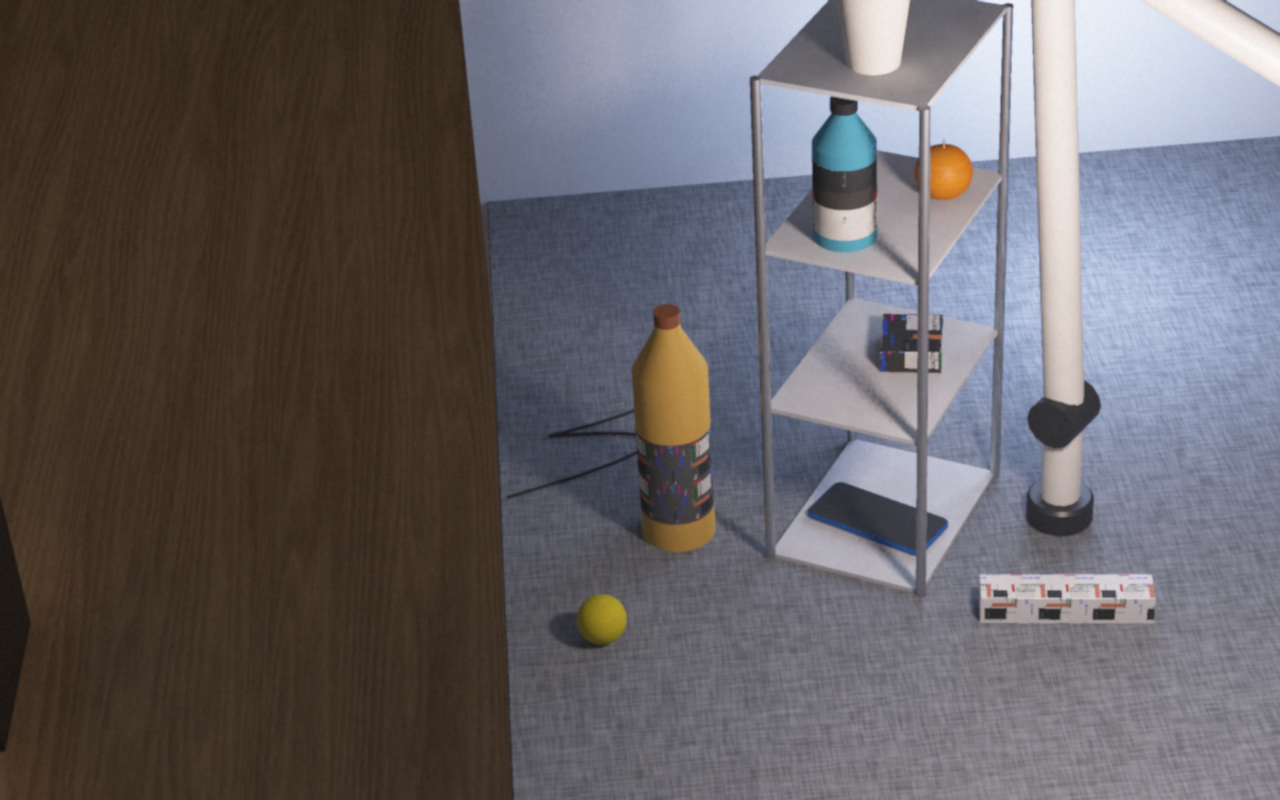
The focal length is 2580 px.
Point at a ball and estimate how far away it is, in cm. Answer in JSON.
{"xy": [601, 619], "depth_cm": 289.5}
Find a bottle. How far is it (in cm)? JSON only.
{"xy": [673, 437], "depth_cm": 297.2}
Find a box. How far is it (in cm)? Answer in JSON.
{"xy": [1066, 598], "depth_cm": 289.6}
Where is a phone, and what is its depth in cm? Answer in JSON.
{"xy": [874, 517], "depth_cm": 307.7}
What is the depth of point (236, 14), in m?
6.211
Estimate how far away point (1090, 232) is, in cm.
361.7
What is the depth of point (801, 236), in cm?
282.8
